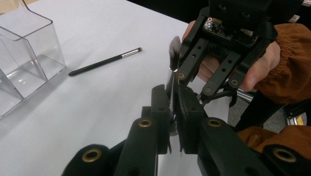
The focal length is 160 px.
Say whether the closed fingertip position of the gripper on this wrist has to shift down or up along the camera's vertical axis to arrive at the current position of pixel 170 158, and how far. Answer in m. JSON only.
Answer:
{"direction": "down", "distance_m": 0.089}

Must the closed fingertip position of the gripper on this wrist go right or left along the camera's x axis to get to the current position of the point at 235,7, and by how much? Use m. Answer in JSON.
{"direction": "right", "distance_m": 0.048}

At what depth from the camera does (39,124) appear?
210mm

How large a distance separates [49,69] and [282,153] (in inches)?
11.24

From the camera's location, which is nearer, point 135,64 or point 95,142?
point 95,142

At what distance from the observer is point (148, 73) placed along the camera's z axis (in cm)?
30.9

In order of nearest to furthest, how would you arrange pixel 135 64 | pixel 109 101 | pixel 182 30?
1. pixel 109 101
2. pixel 135 64
3. pixel 182 30

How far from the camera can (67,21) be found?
357mm

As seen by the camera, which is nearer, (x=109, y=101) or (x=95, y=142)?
(x=95, y=142)

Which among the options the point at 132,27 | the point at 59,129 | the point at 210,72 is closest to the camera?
the point at 210,72

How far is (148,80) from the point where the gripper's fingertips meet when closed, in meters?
0.187

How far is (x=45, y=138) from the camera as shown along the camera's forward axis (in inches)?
7.91

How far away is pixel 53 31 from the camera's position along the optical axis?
21.9 centimetres

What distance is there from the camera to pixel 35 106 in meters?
0.224

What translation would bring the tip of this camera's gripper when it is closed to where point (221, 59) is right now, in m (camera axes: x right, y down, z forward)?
(0.056, -0.036, 0.044)

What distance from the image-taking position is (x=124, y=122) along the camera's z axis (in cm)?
23.8

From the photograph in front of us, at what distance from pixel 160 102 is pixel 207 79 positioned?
139 millimetres

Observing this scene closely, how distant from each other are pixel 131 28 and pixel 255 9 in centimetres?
32.4

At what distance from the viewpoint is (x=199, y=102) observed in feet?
0.271

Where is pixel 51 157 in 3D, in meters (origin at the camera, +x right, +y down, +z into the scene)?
(-0.126, 0.083, 0.190)

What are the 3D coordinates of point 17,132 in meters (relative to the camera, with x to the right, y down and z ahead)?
(-0.174, 0.056, 0.199)

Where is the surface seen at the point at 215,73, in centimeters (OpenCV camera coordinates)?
(5.0, -1.3, 13.4)

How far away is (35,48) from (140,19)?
0.280 meters

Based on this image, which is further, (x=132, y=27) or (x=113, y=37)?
(x=132, y=27)

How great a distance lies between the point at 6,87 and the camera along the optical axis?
0.192 metres

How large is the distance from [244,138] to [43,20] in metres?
0.397

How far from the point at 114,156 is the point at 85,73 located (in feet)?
0.810
